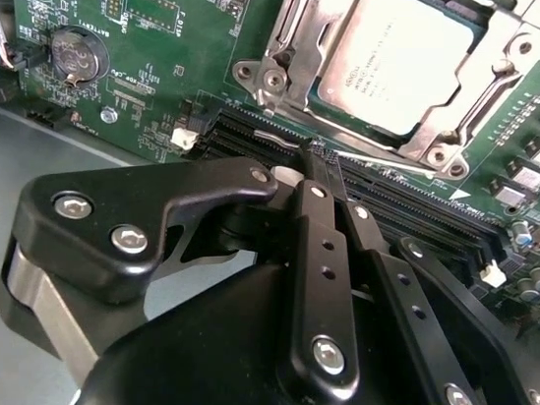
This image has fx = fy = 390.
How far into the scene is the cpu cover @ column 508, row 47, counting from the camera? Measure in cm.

11.9 cm.

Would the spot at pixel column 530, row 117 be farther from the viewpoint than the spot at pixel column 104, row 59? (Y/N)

N.

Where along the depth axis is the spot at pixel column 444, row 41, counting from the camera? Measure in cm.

12.0 cm.

